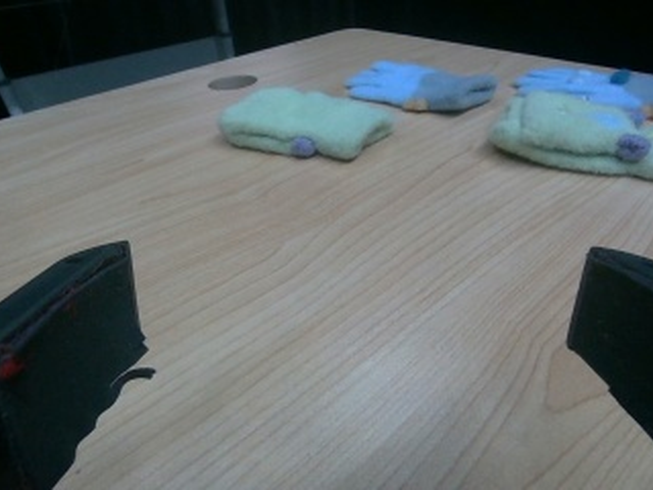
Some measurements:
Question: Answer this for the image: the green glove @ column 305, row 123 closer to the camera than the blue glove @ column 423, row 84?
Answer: yes

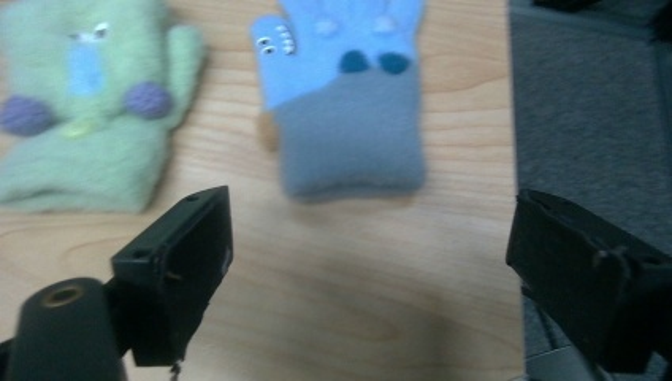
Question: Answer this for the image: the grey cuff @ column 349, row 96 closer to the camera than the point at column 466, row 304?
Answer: no

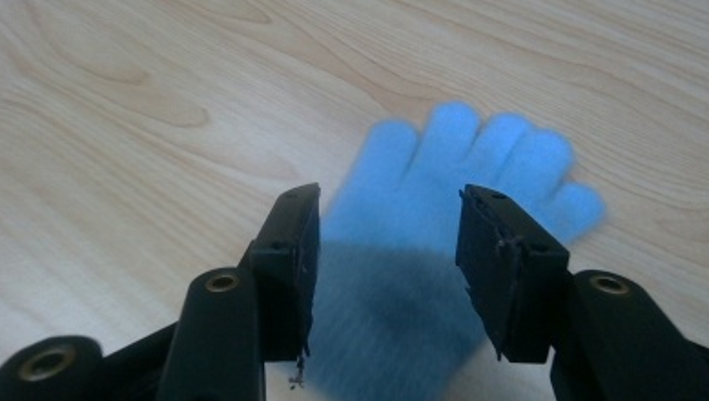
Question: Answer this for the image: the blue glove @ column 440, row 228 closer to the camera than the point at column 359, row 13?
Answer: yes

